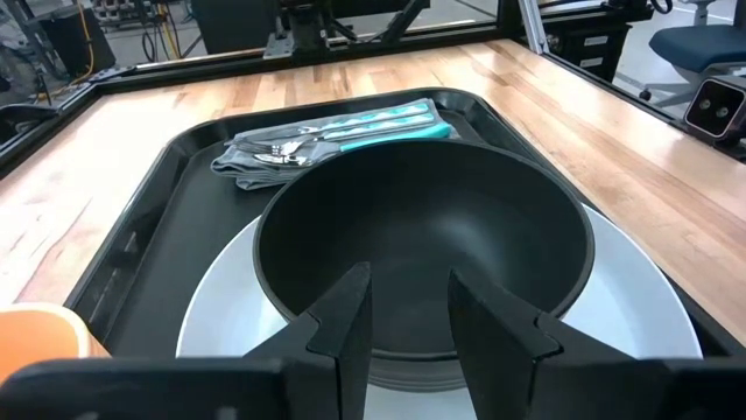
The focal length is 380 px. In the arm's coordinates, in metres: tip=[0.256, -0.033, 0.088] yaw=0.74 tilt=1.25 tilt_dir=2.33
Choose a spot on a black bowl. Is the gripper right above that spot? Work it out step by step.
Black bowl: at (417, 205)
Where the gripper would land: (415, 377)
Gap right in the image ≈ 0.011 m
Gap up in the image ≈ 0.122 m
Image right, in the arm's axes = (cos(yaw), sin(yaw)) = (cos(0.74), sin(0.74)) = (0.738, 0.674)
Image up, in the arm's axes = (-sin(yaw), cos(yaw)) = (-0.674, 0.738)
Move = gap right × image right + gap up × image up = 0.011 × (0.738, 0.674) + 0.122 × (-0.674, 0.738) = (-0.074, 0.097) m
New position = tip + move = (0.256, -0.033) + (-0.074, 0.097) = (0.182, 0.064) m
Distance to move = √((-0.074)² + 0.097²) = 0.122 m
Lined up (within 0.02 m)? 0.122 ≥ 0.02, so no
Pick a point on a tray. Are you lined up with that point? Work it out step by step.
Tray: at (188, 211)
Where the gripper would land: (415, 377)
Gap right in the image ≈ -0.195 m
Gap up in the image ≈ 0.201 m
Image right, in the arm's axes = (cos(yaw), sin(yaw)) = (cos(0.74), sin(0.74)) = (0.738, 0.674)
Image up, in the arm's axes = (-sin(yaw), cos(yaw)) = (-0.674, 0.738)
Move = gap right × image right + gap up × image up = -0.195 × (0.738, 0.674) + 0.201 × (-0.674, 0.738) = (-0.279, 0.017) m
New position = tip + move = (0.256, -0.033) + (-0.279, 0.017) = (-0.023, -0.016) m
Distance to move = √((-0.279)² + 0.017²) = 0.280 m
Lined up (within 0.02 m)? 0.280 ≥ 0.02, so no
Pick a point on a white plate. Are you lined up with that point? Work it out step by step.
White plate: at (627, 310)
Where the gripper would land: (415, 377)
Gap right in the image ≈ 0.115 m
Gap up in the image ≈ 0.050 m
Image right, in the arm's axes = (cos(yaw), sin(yaw)) = (cos(0.74), sin(0.74)) = (0.738, 0.674)
Image up, in the arm's axes = (-sin(yaw), cos(yaw)) = (-0.674, 0.738)
Move = gap right × image right + gap up × image up = 0.115 × (0.738, 0.674) + 0.050 × (-0.674, 0.738) = (0.051, 0.114) m
New position = tip + move = (0.256, -0.033) + (0.051, 0.114) = (0.307, 0.081) m
Distance to move = √(0.051² + 0.114²) = 0.125 m
Lined up (within 0.02 m)? 0.125 ≥ 0.02, so no
